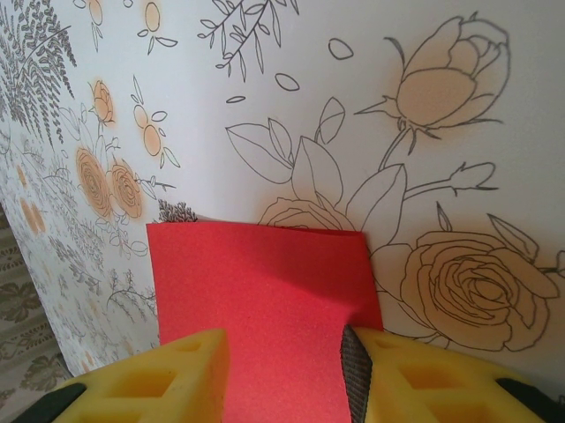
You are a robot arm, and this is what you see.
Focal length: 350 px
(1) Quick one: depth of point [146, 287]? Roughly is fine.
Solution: The z-distance from the camera to point [146, 287] is 18cm.
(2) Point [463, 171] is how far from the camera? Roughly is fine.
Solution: Seen from the camera, point [463, 171] lies at a depth of 6cm.
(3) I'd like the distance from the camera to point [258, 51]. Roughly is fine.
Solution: Point [258, 51] lies at roughly 8cm from the camera.
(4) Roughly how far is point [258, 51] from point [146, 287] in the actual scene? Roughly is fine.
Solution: The 3D distance between point [258, 51] and point [146, 287] comes to 14cm.
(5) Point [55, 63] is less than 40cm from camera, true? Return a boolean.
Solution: True
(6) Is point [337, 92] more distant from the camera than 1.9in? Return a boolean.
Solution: True
